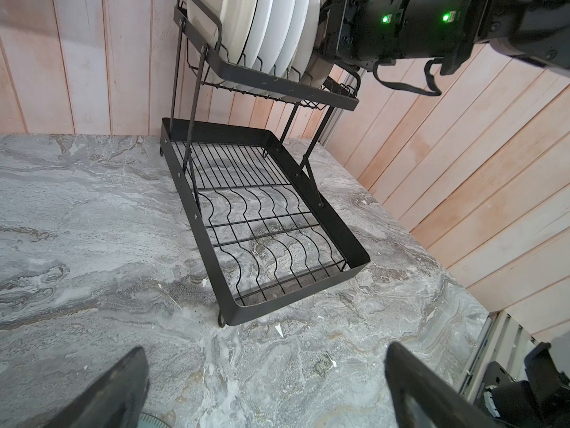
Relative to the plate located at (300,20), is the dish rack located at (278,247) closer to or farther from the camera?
farther
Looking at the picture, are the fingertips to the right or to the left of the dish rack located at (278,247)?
left
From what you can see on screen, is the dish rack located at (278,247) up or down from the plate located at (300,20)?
down
